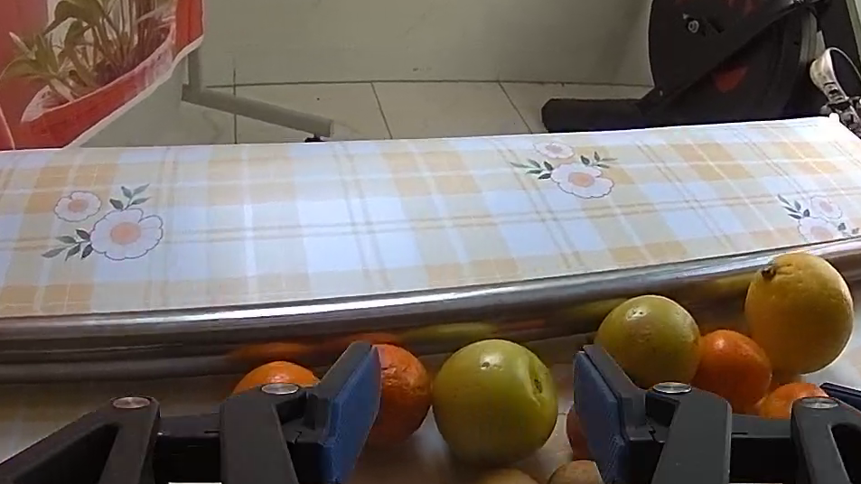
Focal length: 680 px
<question>Could you tell me the width of the green fruit at <493, 397> (cm)?</question>
<answer>4.5 cm</answer>
<question>Let me know the depth of the green fruit at <493, 397>. I need it in cm.</question>
<answer>22.9 cm</answer>
<question>Quick check: how far is the exercise bike at <754, 30> from the green fruit at <493, 397> (cm)?</question>
<answer>106.1 cm</answer>
